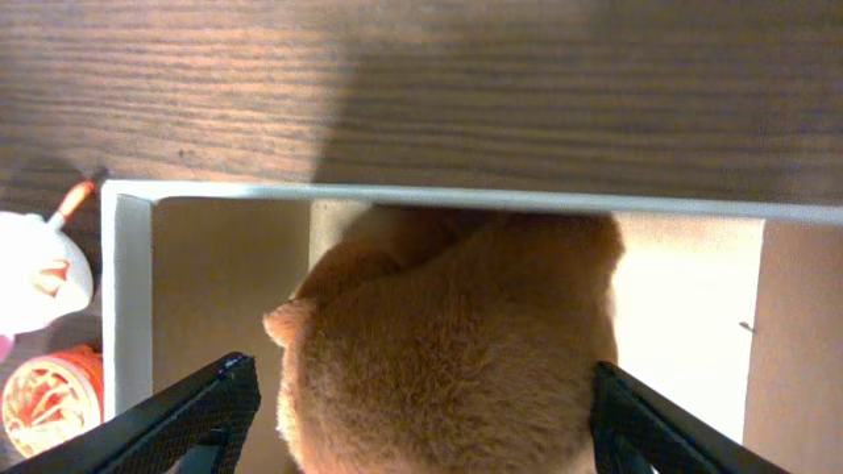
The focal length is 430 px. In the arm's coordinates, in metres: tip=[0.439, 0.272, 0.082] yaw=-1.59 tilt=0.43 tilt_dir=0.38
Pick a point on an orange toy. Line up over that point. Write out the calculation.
Orange toy: at (54, 386)
Spot straight below the gripper: (416, 392)
Offset right in the image ≈ -0.179 m
Offset up in the image ≈ -0.038 m
Image right, in the arm's axes = (cos(yaw), sin(yaw)) = (cos(-1.59), sin(-1.59)) = (-0.019, -1.000)
Image up, in the arm's axes = (-sin(yaw), cos(yaw)) = (1.000, -0.019)
Move = offset right × image right + offset up × image up = -0.179 × (-0.019, -1.000) + (-0.038) × (1.000, -0.019) = (-0.035, 0.180) m
Goal = tip + move = (0.439, 0.272) + (-0.035, 0.180) = (0.404, 0.452) m
Distance to move = √((-0.035)² + 0.180²) = 0.183 m
Lined up before the move (within 0.02 m)? 0.183 ≥ 0.02, so no
